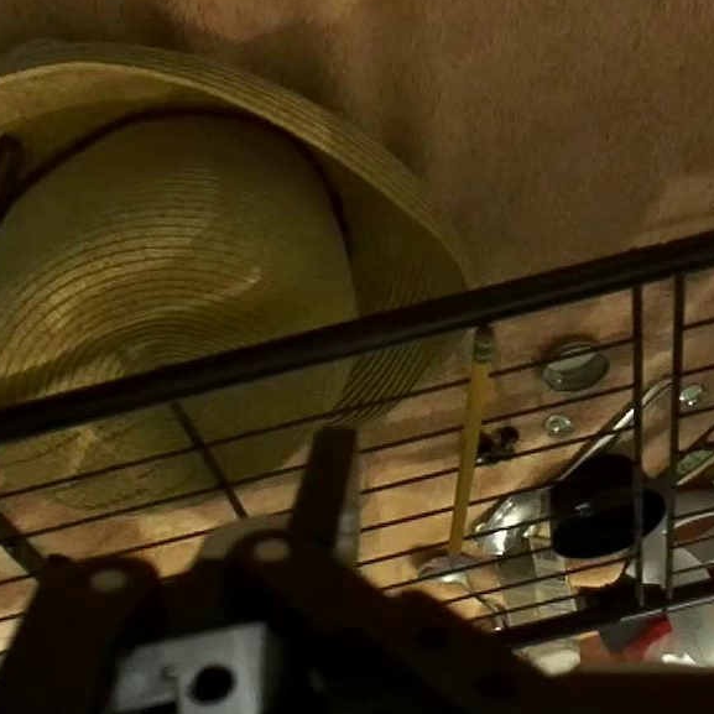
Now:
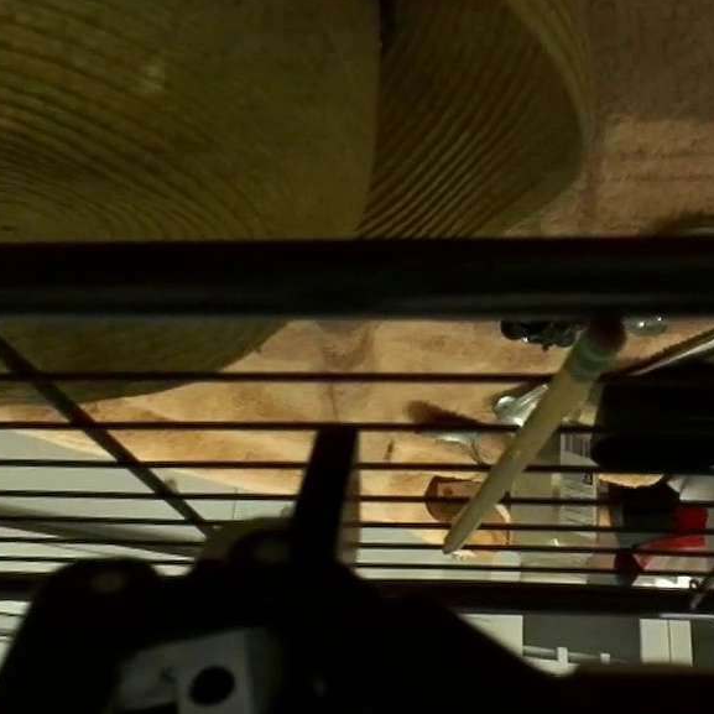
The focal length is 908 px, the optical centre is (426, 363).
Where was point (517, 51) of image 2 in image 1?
[422, 250]
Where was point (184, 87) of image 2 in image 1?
[269, 276]
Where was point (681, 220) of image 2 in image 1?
[554, 343]
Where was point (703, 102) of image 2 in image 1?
[538, 261]
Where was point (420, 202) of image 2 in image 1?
[386, 356]
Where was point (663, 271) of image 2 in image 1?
[501, 297]
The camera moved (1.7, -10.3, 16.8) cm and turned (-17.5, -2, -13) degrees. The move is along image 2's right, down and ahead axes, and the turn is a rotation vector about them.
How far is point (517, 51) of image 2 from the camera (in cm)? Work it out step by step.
Match in image 1: (422, 250)
Lens distortion: small
Corrected for the turn = (422, 250) rotated by (17.5, 2, 13) degrees = (516, -44)
Disparity in y = -44 - 51 = -95 px
Pixels from centre = -44 - 363 = -407 px
Depth = (focal length × move down - pixels from centre × move ahead) / disparity = (908 × (-10.3) - (-407) × 16.8) / (-95) = (-9352.4 - (-6837.6)) / (-95) = -2514.8 / (-95) = 26.5 cm
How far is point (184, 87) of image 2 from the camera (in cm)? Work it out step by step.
Match in image 1: (269, 276)
Lens distortion: small
Corrected for the turn = (269, 276) rotated by (17.5, 2, 13) degrees = (348, -52)
Disparity in x = 348 - 184 = 164 px
Pixels from centre = 348 - 426 = -78 px
Depth = (focal length × move right - pixels from centre × move ahead) / disparity = (908 × 1.7 - (-78) × 16.8) / 164 = (1543.6 - (-1310.4)) / 164 = 2854 / 164 = 17.4 cm
